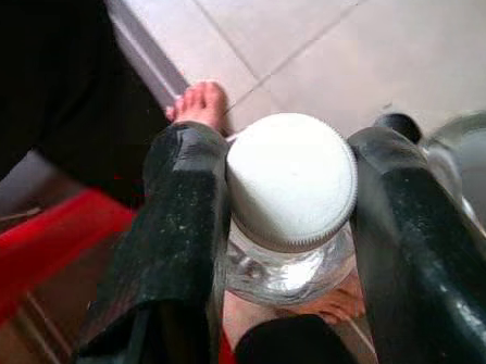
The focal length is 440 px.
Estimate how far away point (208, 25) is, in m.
0.690
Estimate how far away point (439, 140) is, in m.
0.303
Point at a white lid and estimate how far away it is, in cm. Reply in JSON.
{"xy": [290, 165], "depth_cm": 8.7}
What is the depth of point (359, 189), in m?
0.087
